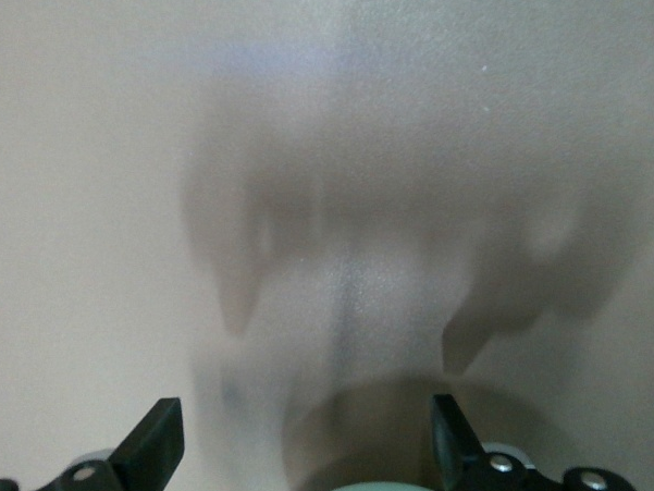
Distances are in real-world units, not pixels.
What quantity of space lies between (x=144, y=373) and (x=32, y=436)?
0.089m

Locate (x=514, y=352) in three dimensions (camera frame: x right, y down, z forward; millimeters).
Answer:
(69, 39, 152)

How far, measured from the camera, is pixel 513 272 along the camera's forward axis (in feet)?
0.467

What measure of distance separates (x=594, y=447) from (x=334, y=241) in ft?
0.423

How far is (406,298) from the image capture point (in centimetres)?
15.4

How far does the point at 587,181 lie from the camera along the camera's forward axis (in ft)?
0.418

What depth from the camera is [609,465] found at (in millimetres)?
159

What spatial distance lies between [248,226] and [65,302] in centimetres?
9.8

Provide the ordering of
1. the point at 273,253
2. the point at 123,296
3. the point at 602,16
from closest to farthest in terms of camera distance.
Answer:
the point at 602,16 < the point at 273,253 < the point at 123,296

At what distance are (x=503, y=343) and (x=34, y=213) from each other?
192 mm

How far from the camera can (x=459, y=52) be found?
123 mm

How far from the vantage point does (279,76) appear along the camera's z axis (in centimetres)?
13.6

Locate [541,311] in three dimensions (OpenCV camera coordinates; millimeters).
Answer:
(75, 23, 145)

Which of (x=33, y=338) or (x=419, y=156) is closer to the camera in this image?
(x=419, y=156)

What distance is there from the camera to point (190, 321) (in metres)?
0.177

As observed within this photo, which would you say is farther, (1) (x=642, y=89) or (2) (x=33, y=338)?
(2) (x=33, y=338)

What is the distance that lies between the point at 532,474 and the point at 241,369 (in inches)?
4.66

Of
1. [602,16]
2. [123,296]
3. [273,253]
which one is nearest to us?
[602,16]

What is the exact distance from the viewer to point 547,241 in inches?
5.37

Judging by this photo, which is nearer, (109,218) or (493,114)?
(493,114)

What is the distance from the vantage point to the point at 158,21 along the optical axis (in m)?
0.137

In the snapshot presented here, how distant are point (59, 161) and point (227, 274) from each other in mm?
78

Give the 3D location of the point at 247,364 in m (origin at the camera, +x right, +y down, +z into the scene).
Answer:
(-0.034, 0.050, 0.179)
